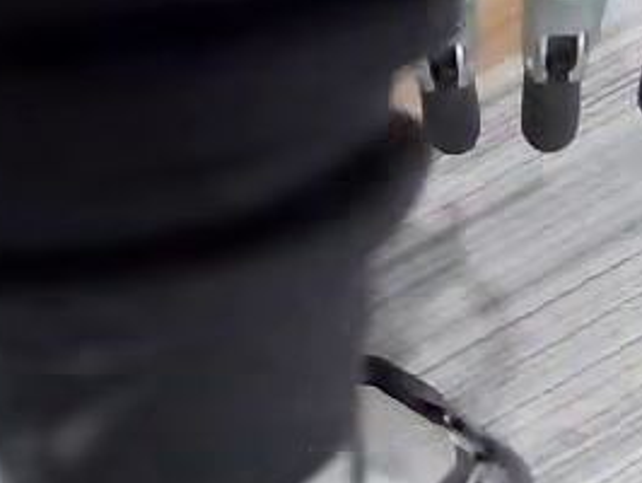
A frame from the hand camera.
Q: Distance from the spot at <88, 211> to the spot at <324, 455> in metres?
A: 0.080
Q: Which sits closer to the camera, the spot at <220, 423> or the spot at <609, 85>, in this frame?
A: spot at <220, 423>
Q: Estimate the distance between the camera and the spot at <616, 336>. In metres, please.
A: 0.611
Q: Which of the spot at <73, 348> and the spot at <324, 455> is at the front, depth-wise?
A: spot at <73, 348>
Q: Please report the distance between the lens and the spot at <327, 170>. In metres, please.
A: 0.070
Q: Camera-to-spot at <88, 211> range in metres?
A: 0.067
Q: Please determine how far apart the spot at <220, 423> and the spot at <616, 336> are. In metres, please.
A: 0.562
